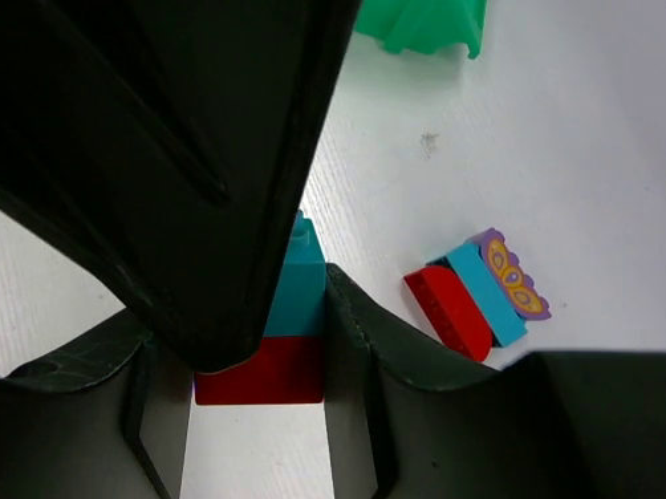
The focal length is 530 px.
1. Would a person carrying the red lego at x=283, y=374 over to the green tray at x=415, y=9 have to move it toward the right or the left side of the photo? Answer in JSON.
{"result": "right"}
2. In this photo, with respect to the cyan-blue lego at x=507, y=327, does the red lego at x=283, y=374 appear left or right? Answer in JSON.
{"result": "left"}
3. Judging by depth from the camera, is the red lego at x=283, y=374 farther or closer than the green tray at x=415, y=9? Answer in JSON.
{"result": "closer"}
4. To drag the green tray at x=415, y=9 across to the red lego at x=283, y=374, does it go up or down in the image? Answer in JSON.
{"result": "down"}
5. Does 3 in of forward motion undershoot the cyan-blue lego at x=507, y=327, in terms of where the gripper's fingertips end up? Answer in JSON.
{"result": false}
